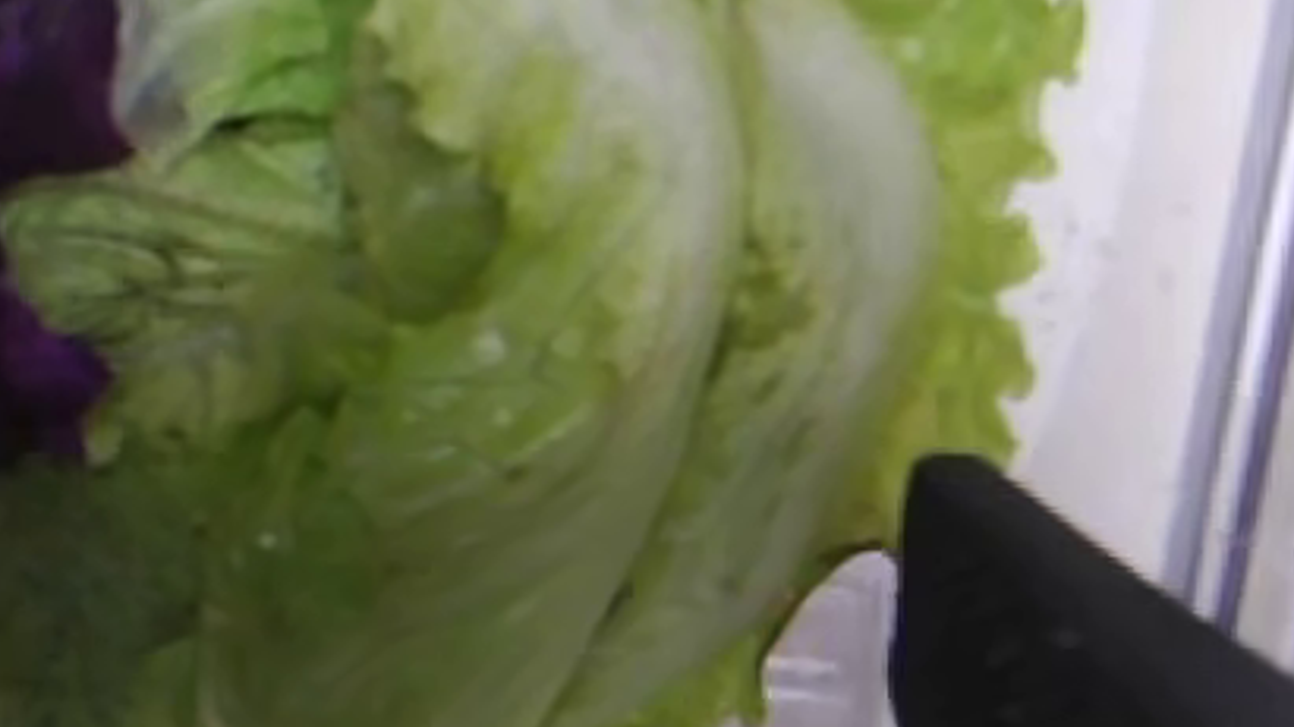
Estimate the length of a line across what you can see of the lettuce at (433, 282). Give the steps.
True size ≈ 9.0 cm
Edge pixels: (0, 205), (1023, 387)
Apparent size = √((1023 − 0)² + (387 − 205)²) = 1039 px
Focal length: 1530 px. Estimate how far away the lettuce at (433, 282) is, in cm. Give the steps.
Distance = focal length × true size ÷ apparent size = 1530 × 9.0 ÷ 1039 = 13.3 cm
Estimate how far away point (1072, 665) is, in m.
0.09
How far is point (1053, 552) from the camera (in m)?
0.10
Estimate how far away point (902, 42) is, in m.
0.13
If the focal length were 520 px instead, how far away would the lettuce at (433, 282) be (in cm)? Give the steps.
Distance = focal length × true size ÷ apparent size = 520 × 9.0 ÷ 1039 = 4.5 cm
